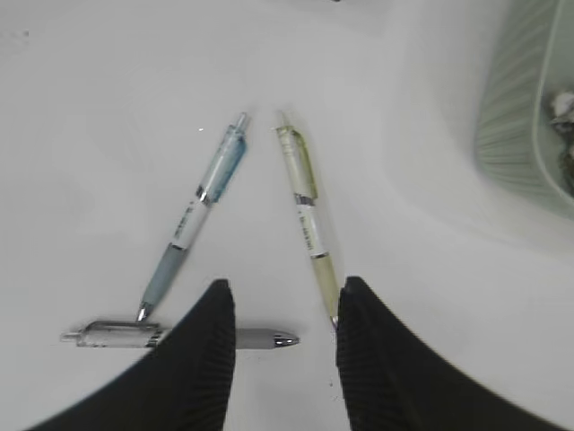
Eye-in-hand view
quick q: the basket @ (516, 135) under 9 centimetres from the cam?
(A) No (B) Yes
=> A
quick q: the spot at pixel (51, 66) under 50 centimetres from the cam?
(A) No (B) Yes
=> B
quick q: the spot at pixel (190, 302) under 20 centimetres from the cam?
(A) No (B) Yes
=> A
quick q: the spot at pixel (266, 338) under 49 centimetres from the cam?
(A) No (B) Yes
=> B
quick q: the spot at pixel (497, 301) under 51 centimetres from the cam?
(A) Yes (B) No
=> A
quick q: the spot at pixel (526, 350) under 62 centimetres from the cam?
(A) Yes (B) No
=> A
